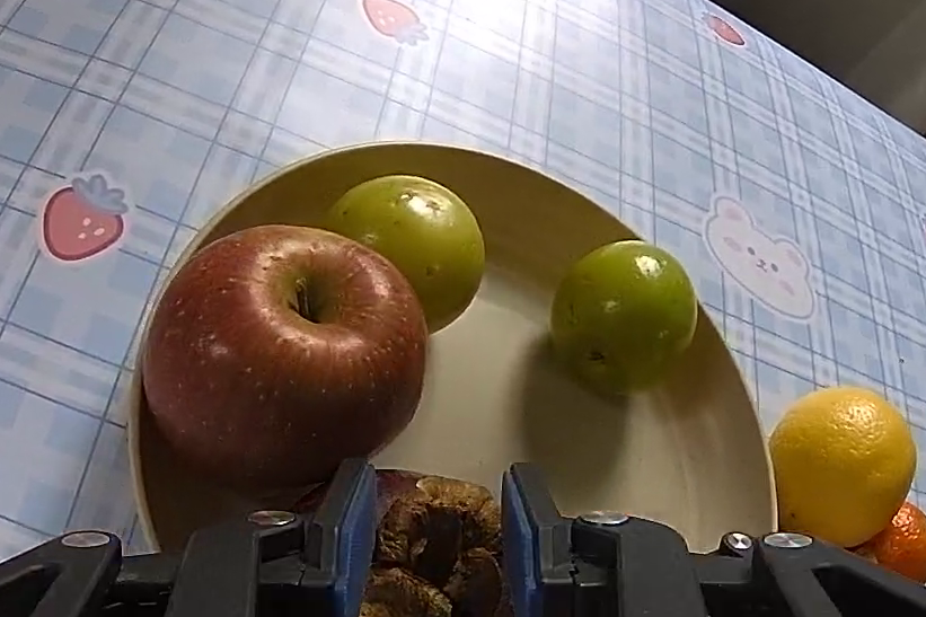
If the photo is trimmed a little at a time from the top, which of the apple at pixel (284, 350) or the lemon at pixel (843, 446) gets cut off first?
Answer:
The apple
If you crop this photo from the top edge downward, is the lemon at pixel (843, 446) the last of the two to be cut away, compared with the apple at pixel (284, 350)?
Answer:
Yes
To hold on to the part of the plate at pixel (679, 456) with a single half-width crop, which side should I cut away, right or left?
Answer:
Left
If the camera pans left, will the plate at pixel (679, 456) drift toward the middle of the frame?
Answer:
No
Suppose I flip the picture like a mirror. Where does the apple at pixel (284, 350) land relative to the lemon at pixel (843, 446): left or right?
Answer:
Right
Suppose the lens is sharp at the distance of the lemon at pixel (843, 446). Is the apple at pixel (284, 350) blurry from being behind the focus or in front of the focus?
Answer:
In front of the focus
